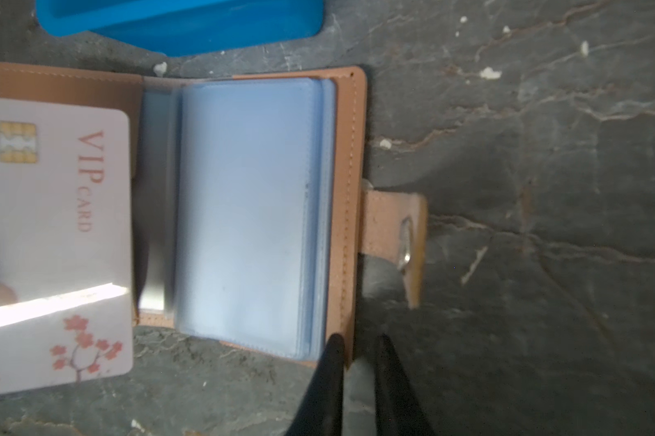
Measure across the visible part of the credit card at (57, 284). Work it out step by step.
True size ≈ 8.9 cm
Edges: (57, 104), (57, 384)
Size in the image = 384 - 104 = 280 px
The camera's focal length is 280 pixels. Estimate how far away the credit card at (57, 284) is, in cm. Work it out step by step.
Distance from the camera = focal length × true size / size in the image = 280 × 8.9 / 280 = 8.9 cm
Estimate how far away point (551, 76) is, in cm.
8.7
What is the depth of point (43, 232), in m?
0.090
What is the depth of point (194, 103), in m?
0.114
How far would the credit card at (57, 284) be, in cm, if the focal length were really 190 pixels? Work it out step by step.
Distance from the camera = focal length × true size / size in the image = 190 × 8.9 / 280 = 6.0 cm
